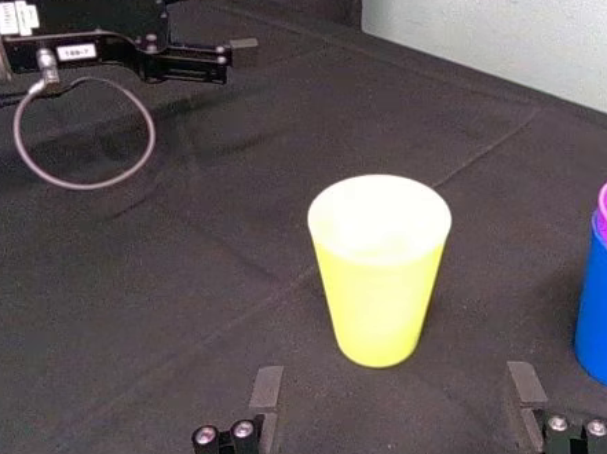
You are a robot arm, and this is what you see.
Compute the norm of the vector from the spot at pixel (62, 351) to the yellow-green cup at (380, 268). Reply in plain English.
As the crow flies, the spot at pixel (62, 351) to the yellow-green cup at (380, 268) is 187 mm.
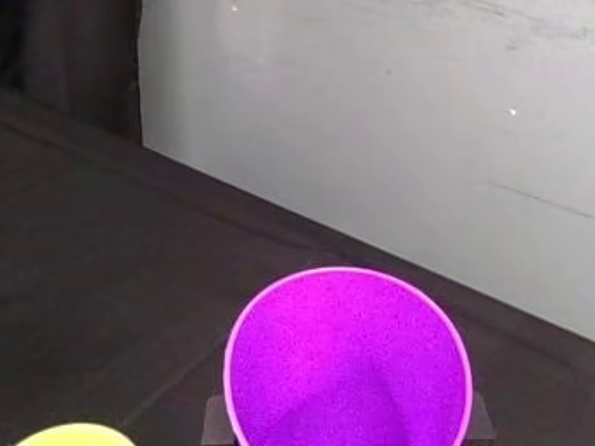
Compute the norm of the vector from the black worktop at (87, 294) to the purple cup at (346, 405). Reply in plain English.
As the crow flies, the black worktop at (87, 294) to the purple cup at (346, 405) is 349 mm.
